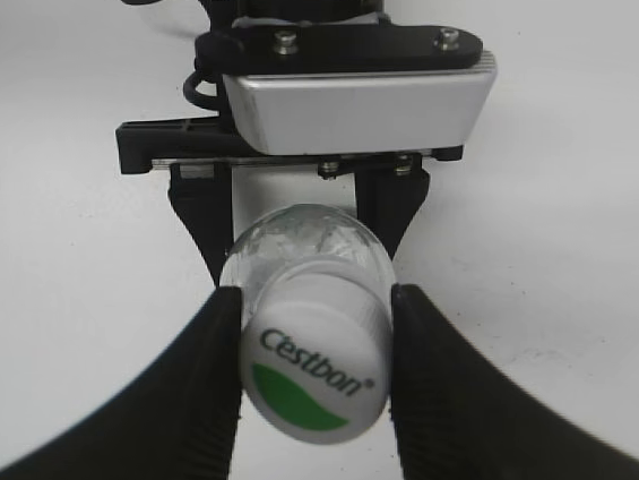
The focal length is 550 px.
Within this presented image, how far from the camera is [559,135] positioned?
0.947 feet

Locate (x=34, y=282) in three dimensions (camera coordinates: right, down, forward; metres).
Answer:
(-0.143, 0.021, 0.284)

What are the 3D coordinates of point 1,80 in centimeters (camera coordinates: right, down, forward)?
(-15.9, -8.0, 27.8)

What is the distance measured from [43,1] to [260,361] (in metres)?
0.256

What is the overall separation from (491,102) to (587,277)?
0.343 ft

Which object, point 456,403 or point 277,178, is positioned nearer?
point 456,403

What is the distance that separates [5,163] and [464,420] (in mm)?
279

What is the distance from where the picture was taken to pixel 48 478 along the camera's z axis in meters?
0.062

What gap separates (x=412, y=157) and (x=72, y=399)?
20.8 centimetres

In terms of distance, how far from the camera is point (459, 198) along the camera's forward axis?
289 mm

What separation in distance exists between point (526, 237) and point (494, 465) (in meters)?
0.247

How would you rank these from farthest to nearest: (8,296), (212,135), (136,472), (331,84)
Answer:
(8,296) → (212,135) → (331,84) → (136,472)

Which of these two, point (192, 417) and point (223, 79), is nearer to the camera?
point (192, 417)

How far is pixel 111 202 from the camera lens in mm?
283

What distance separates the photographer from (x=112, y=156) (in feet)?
0.925

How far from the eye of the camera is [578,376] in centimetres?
29.5

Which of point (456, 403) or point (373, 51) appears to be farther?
point (373, 51)

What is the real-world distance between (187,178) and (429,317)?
150 mm

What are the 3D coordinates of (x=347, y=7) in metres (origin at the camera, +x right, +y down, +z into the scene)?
(0.010, -0.079, 0.185)

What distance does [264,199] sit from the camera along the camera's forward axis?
0.935ft

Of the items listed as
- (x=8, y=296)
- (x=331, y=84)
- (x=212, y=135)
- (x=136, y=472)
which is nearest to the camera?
(x=136, y=472)

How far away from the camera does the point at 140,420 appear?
0.074m

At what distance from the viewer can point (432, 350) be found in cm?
9.0
